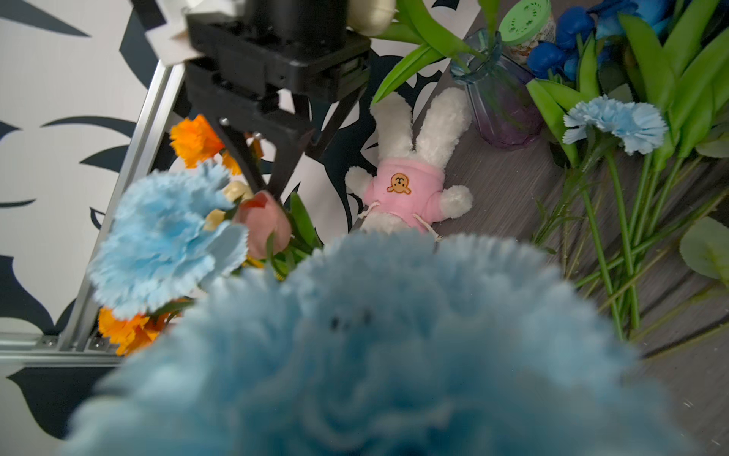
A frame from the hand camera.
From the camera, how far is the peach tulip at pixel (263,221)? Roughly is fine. It's about 6 in away.
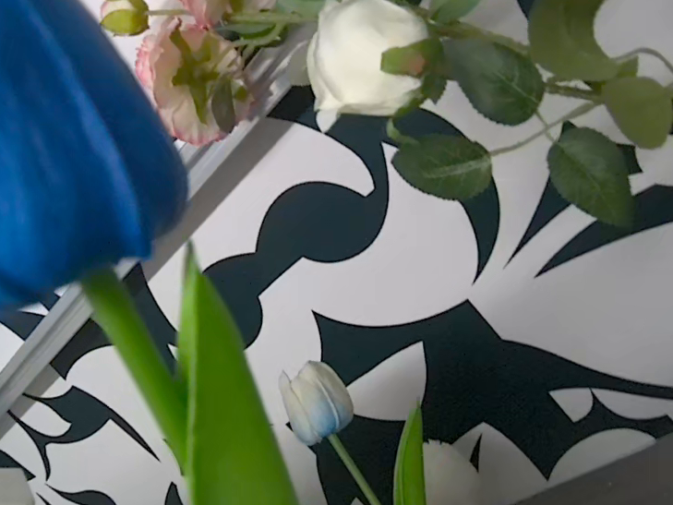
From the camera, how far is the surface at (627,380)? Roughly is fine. It's about 20 in away.
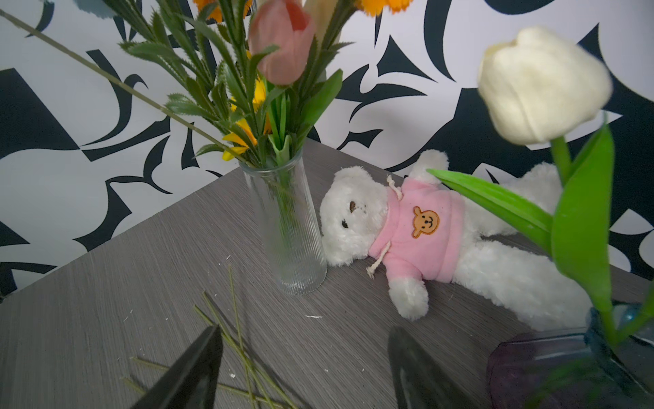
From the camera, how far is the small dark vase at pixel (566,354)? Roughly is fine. It's about 6 in away.
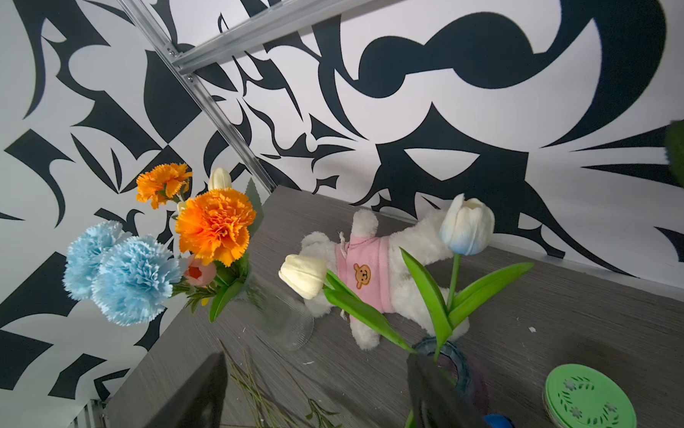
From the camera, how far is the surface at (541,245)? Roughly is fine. It's about 17 in away.
